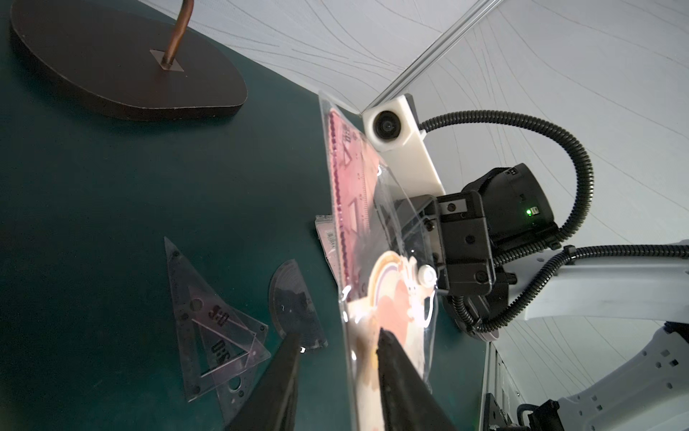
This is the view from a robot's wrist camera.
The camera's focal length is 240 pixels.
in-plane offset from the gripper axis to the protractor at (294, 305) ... 50 mm left and 117 mm down
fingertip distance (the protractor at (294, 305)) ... 180 mm
